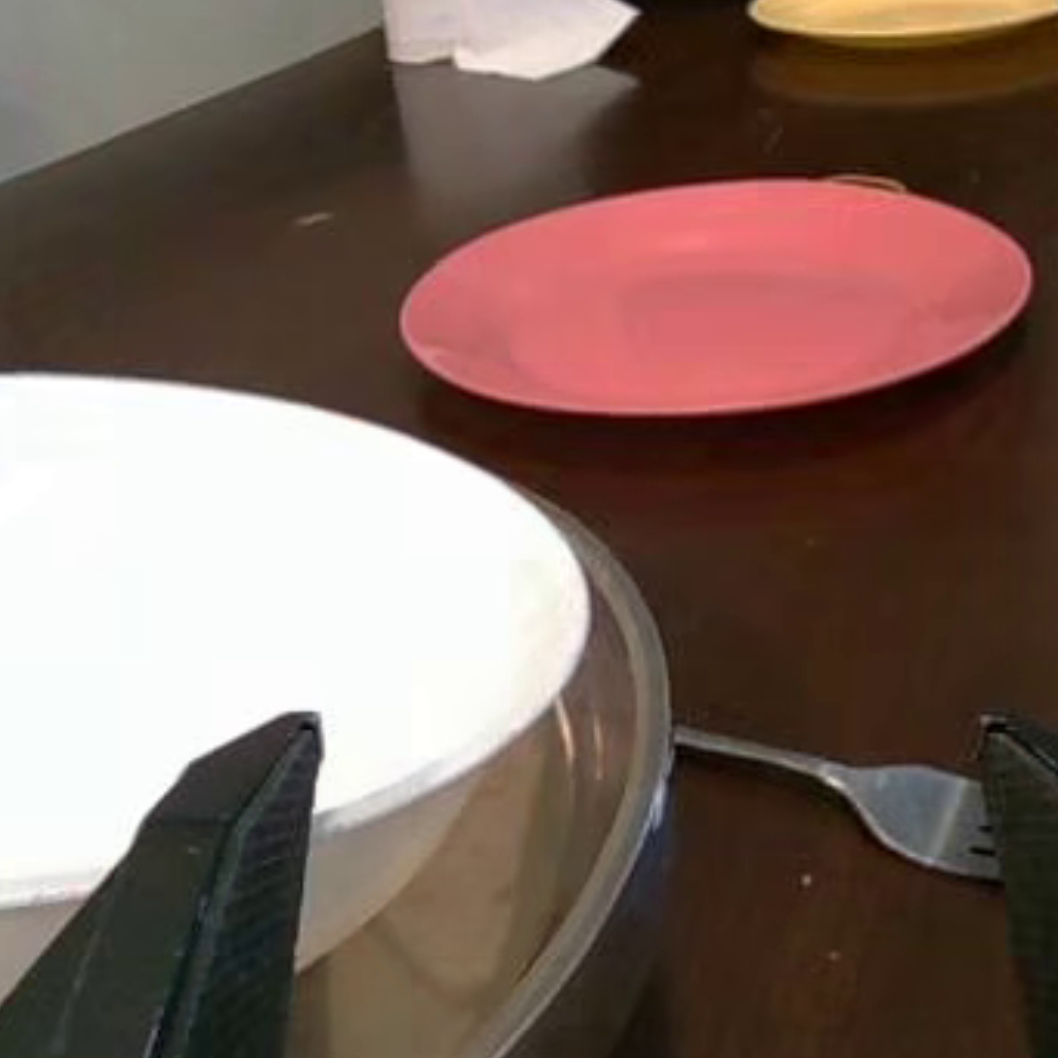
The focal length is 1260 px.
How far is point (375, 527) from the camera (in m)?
0.201
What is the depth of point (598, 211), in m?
0.491
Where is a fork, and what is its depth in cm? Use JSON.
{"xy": [926, 812], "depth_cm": 22.0}
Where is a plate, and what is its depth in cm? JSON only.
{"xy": [719, 298], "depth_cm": 43.8}
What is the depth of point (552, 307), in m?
0.443
